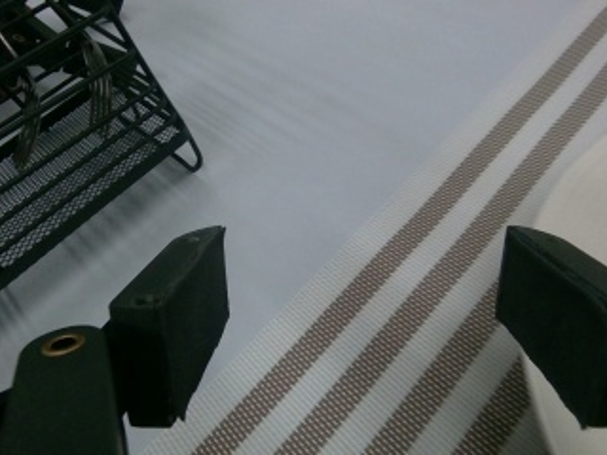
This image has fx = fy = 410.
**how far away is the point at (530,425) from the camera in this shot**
13.4 cm

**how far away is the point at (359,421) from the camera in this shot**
14.6 cm

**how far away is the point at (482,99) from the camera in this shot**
21.8 cm

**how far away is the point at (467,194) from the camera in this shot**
18.8 cm

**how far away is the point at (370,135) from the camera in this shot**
21.9 cm

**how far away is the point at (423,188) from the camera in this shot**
19.4 cm

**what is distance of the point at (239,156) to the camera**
22.8 cm

